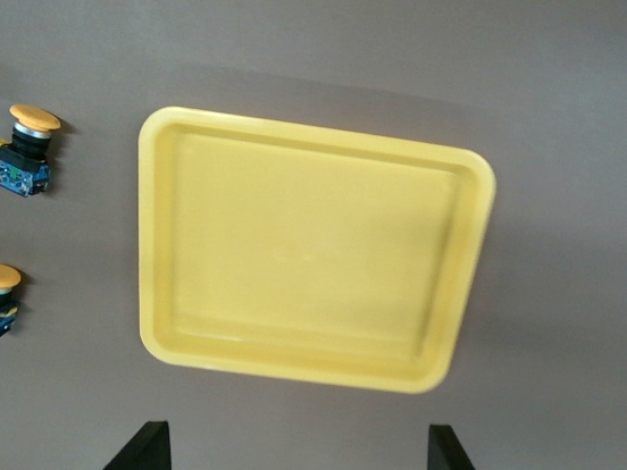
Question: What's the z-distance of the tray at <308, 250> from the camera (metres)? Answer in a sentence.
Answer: Relative to the camera, the tray at <308, 250> sits at a depth of 0.459 m.

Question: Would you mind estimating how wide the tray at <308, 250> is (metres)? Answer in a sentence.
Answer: In reality, the tray at <308, 250> is 0.336 m wide.

